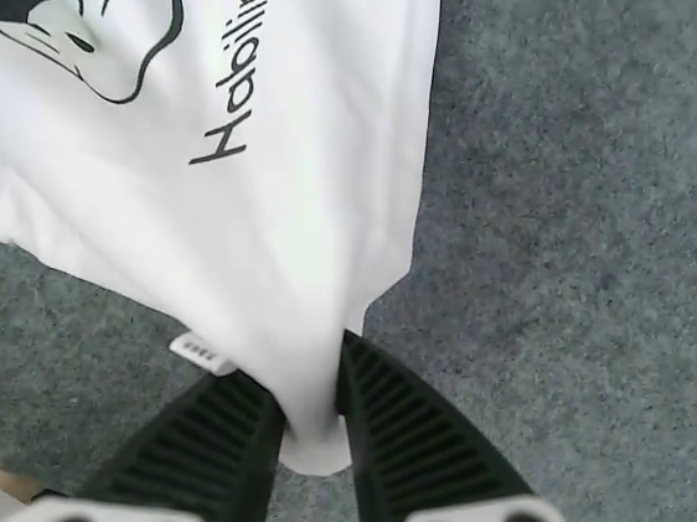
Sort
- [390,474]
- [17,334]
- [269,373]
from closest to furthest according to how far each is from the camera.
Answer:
1. [390,474]
2. [269,373]
3. [17,334]

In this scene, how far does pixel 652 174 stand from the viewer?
1.025 ft

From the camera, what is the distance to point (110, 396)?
0.266 metres

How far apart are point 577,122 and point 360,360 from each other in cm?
23.2

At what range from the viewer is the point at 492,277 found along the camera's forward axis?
30.0cm

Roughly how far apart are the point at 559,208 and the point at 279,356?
0.228 meters

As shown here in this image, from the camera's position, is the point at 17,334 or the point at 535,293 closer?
the point at 17,334

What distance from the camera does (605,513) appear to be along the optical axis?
0.350 m

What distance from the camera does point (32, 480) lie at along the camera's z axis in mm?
265

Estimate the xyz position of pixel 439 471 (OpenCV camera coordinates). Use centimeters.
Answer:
(1.4, 3.3, 8.8)

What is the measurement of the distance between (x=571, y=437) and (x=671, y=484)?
3.49 inches

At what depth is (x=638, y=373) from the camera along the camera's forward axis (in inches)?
13.24

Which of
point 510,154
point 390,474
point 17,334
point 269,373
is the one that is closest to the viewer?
point 390,474

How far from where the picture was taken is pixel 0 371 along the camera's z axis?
0.252 metres

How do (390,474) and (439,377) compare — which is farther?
(439,377)

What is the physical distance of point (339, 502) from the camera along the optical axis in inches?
12.01

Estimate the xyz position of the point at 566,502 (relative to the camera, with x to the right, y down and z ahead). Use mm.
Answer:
(132, 147, 341)

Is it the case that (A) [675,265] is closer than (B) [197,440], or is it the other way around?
(B) [197,440]

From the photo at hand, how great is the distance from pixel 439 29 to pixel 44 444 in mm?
269

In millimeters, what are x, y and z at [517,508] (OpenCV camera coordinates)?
(23, 34, 78)

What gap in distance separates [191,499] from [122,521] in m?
0.013

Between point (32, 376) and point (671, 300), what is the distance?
0.344 metres

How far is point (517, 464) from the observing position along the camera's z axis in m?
0.329
